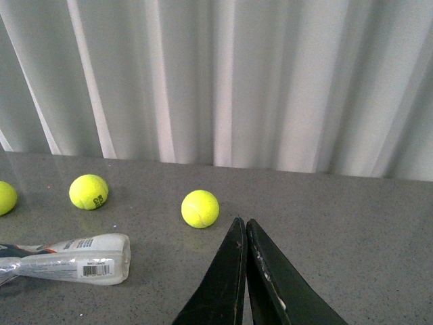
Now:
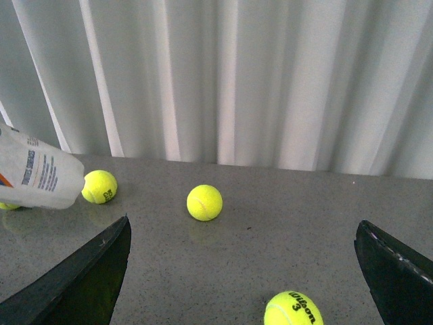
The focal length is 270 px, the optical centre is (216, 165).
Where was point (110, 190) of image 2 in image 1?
[101, 196]
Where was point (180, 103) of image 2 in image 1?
[175, 103]
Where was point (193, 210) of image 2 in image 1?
[188, 217]
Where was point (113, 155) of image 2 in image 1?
[105, 156]
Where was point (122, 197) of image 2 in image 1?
[114, 202]
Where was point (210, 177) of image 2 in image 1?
[206, 179]
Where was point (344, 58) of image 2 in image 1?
[346, 56]
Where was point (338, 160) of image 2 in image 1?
[339, 161]
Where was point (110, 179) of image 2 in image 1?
[101, 184]
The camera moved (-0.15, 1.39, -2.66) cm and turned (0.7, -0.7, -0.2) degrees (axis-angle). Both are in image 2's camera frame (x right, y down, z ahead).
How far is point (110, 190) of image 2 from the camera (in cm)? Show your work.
Same point in image 1: (101, 196)
Lens distortion: small
With the camera's turn undone = (101, 196) rotated by (-0.7, 0.7, 0.2) degrees = (105, 199)
Shift in y = 199 - 190 = 9 px, too small to triangulate
Depth by eye ≈ 55.3 cm
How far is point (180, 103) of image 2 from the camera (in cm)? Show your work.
Same point in image 1: (175, 103)
Lens distortion: small
With the camera's turn undone = (175, 103) rotated by (-0.7, 0.7, 0.2) degrees = (179, 106)
Shift in y = 106 - 103 = 3 px, too small to triangulate
Depth by eye ≈ 63.9 cm
